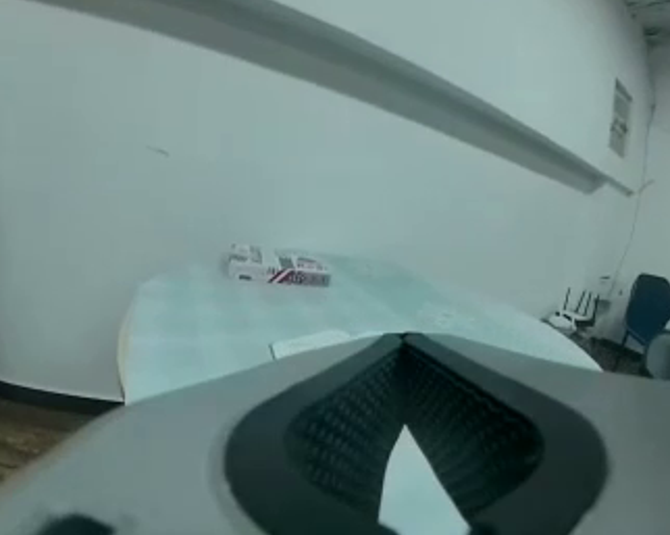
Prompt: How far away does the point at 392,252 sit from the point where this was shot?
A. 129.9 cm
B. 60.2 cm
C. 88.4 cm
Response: A.

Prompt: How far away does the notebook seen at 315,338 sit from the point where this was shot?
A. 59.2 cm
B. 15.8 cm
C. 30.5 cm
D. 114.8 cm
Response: A.

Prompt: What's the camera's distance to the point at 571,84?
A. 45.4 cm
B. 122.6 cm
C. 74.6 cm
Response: B.

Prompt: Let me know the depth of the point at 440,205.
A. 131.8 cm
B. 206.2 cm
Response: A.

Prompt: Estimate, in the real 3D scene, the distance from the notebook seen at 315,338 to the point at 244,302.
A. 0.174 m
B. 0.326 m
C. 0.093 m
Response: A.

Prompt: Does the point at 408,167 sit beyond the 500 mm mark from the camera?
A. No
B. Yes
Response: B.

